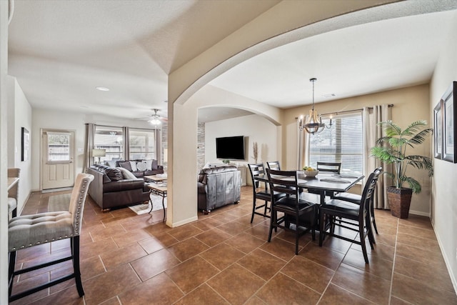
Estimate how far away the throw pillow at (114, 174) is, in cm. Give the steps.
Edges: (105, 174), (122, 174)
Actual size ≈ 33.8 cm
Apparent size = 122 − 105 = 17 px
Focal length ≈ 190 px
Depth = focal length × actual size ÷ apparent size = 190 × 33.8 ÷ 17 = 377.8 cm
